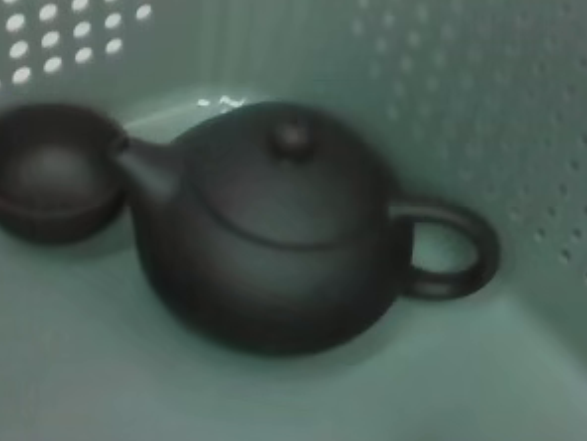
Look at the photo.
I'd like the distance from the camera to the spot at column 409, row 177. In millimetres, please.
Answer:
384
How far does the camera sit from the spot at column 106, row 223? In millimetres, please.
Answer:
361
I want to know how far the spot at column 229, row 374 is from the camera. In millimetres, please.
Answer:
344
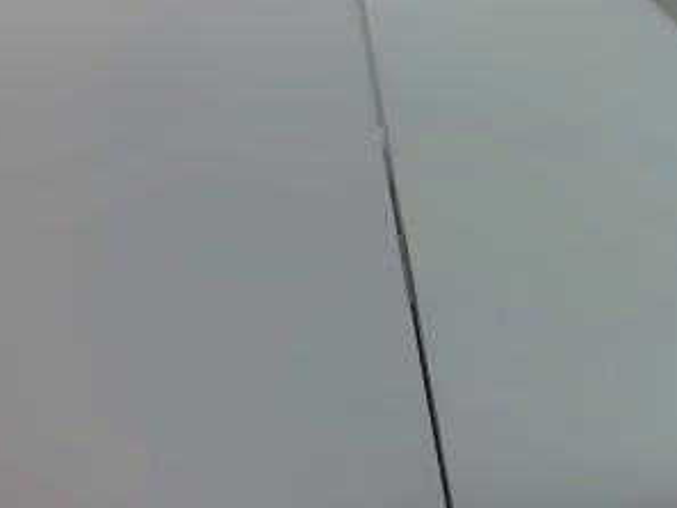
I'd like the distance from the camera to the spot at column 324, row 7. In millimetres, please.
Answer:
851
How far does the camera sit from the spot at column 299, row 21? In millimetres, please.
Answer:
851
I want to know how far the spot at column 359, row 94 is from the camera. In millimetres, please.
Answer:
859
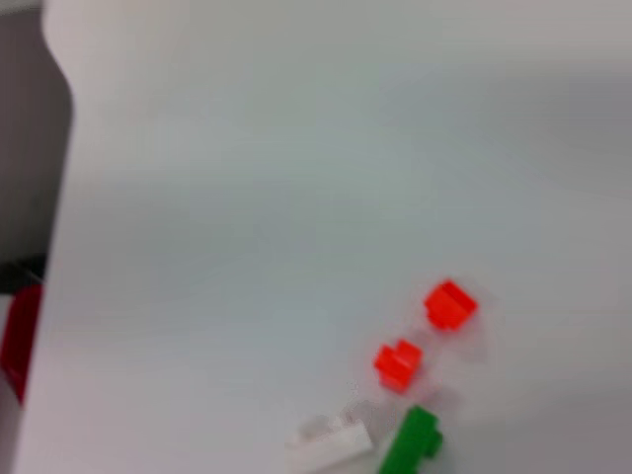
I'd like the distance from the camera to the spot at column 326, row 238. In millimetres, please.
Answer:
244
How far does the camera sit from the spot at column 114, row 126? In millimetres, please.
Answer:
271
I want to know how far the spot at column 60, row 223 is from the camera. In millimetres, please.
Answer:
254
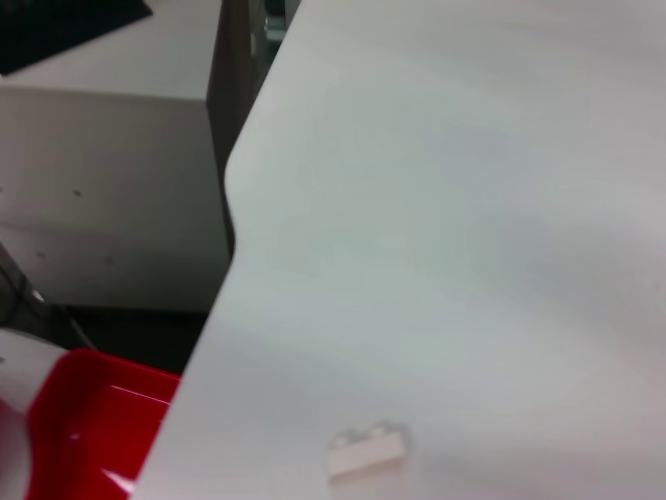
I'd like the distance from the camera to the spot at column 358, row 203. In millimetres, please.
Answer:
332
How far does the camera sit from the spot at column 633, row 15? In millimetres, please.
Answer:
421
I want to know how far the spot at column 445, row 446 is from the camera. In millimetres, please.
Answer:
269
